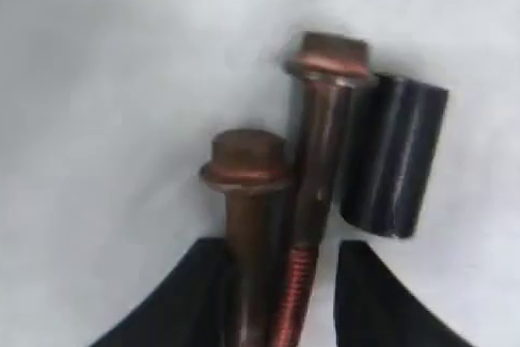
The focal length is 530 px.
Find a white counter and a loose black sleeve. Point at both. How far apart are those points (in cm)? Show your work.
White counter: pixel (63, 63), depth ≈ 9.7 cm
Loose black sleeve: pixel (395, 160), depth ≈ 10.5 cm
Gap in the image plane ≈ 6.5 cm
Depth gap = 10.5 − 9.7 = 0.8 cm
Distance = √(gap in the image plane² + depth gap²) = √(6.5² + 0.8²) = 6.5 cm
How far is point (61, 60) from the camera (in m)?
0.097
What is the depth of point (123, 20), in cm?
9.9
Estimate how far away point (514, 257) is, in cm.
14.4
